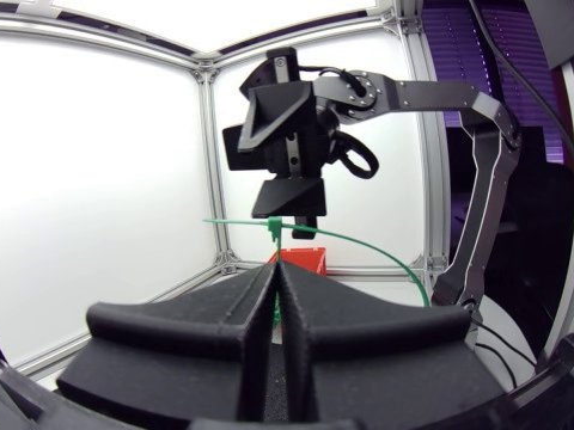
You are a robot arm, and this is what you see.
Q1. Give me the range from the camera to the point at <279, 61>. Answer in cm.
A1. 18.1 cm

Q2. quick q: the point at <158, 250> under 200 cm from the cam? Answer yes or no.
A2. Yes

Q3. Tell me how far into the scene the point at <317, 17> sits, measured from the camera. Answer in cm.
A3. 63.0 cm

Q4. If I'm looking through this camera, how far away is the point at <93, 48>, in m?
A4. 0.478 m

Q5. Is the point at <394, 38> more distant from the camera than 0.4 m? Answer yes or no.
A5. Yes

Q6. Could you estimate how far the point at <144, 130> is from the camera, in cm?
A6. 68.4 cm

